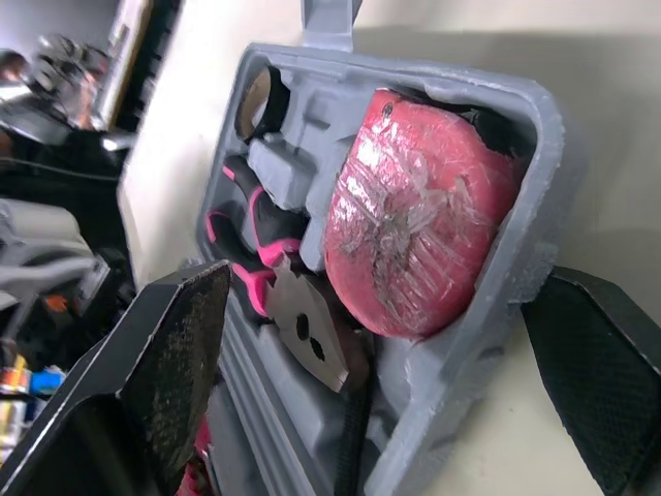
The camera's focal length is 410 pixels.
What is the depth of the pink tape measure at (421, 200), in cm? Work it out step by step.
Real span ≈ 5.3 cm
Endpoints: (367, 327), (457, 116)
Apparent span = sqrt((457 - 367)^2 + (327 - 116)^2) = 229 px
Depth = focal length * real span / apparent span = 410 * 5.3 / 229 = 9.5 cm
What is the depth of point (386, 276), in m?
0.095
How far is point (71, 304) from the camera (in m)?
0.242
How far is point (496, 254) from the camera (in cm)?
7.5
